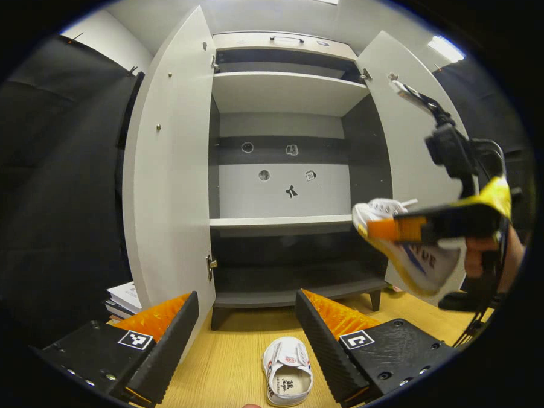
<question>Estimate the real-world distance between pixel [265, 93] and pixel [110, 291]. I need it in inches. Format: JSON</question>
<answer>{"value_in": 30.2}</answer>
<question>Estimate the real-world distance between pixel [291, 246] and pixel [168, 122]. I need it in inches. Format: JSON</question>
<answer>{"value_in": 21.6}</answer>
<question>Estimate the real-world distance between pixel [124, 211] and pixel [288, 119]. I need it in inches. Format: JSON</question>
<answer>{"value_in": 25.8}</answer>
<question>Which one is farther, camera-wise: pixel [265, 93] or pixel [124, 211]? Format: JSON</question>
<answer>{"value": "pixel [265, 93]"}</answer>
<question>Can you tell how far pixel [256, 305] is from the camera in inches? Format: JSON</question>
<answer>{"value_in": 13.8}</answer>
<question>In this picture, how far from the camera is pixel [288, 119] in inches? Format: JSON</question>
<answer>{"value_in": 25.5}</answer>
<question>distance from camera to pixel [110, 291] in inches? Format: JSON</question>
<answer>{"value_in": 12.1}</answer>
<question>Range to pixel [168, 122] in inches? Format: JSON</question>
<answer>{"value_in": 7.5}</answer>
